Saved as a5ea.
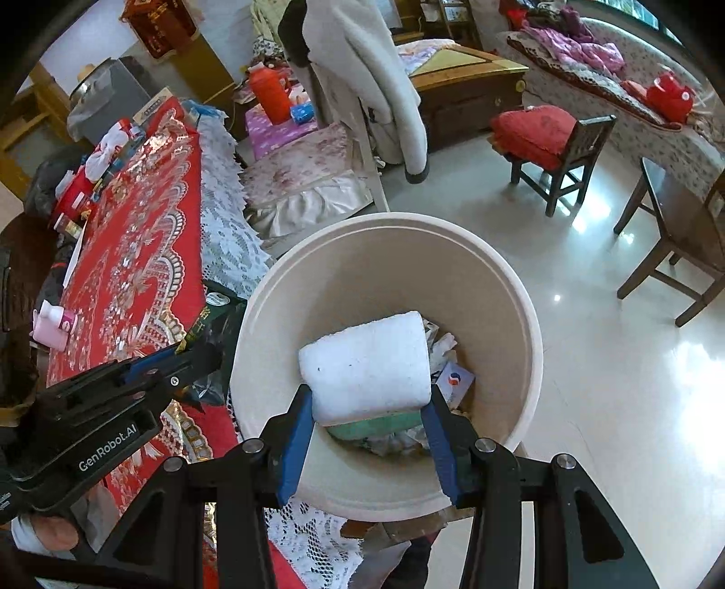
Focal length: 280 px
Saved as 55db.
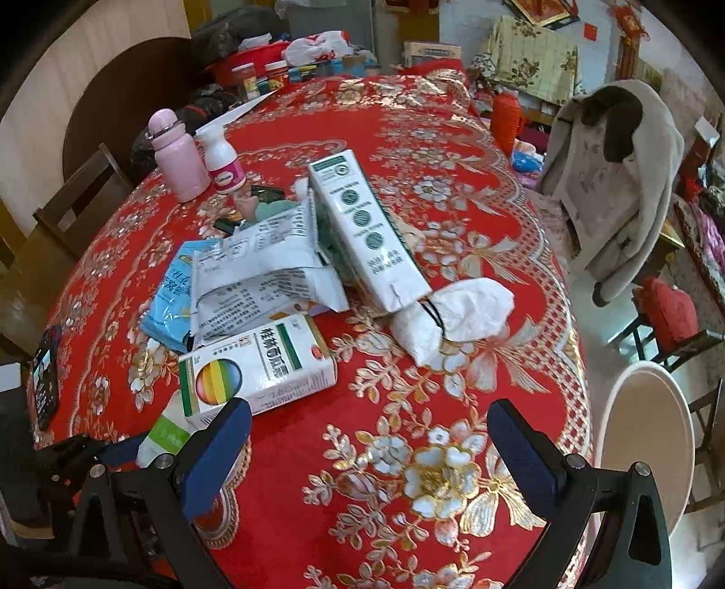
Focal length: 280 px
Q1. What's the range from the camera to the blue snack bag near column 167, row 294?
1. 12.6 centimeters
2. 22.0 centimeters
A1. 2. 22.0 centimeters

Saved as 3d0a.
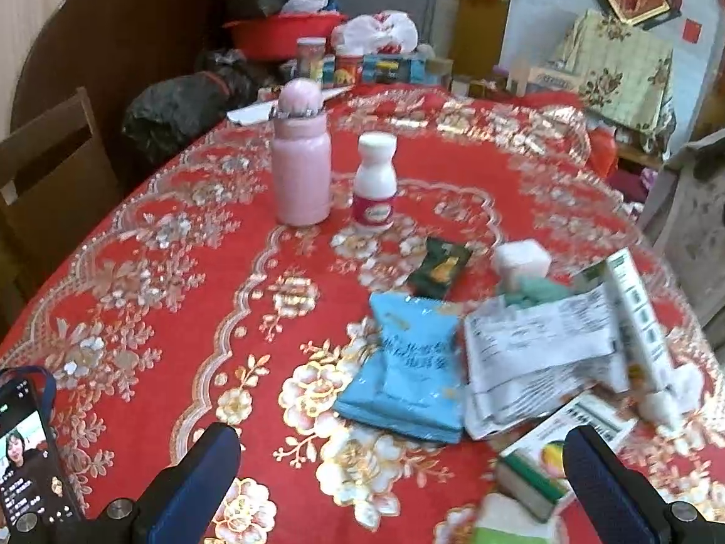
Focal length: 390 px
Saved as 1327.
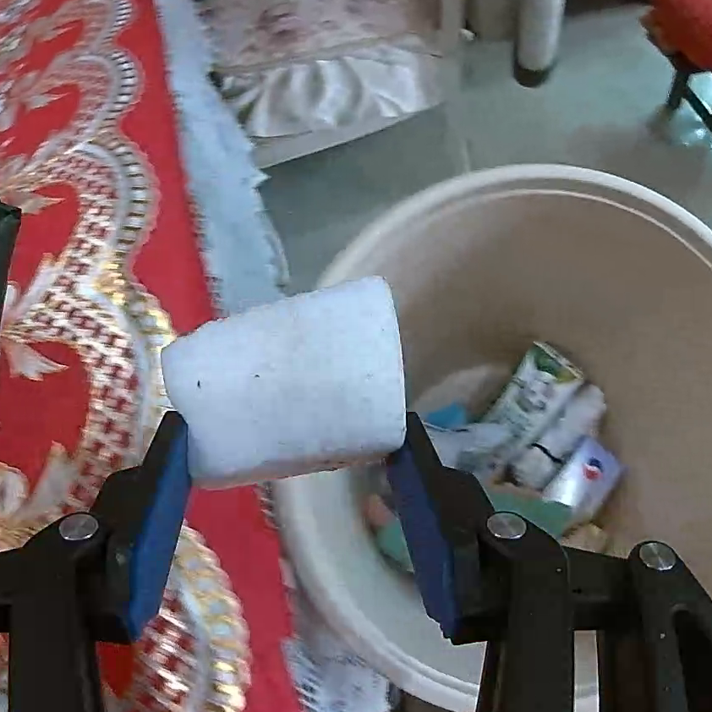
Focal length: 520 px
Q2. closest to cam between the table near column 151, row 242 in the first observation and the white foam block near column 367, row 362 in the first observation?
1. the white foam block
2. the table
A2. 1. the white foam block

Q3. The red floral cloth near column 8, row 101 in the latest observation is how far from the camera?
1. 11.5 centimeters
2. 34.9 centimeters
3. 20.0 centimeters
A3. 2. 34.9 centimeters

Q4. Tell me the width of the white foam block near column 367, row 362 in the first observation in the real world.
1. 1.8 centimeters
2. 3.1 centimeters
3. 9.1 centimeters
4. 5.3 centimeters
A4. 4. 5.3 centimeters

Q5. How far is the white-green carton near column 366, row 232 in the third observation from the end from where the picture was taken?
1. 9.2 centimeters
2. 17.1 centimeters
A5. 2. 17.1 centimeters

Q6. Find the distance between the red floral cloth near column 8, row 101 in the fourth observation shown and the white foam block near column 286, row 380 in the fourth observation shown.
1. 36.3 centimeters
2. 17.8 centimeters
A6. 1. 36.3 centimeters

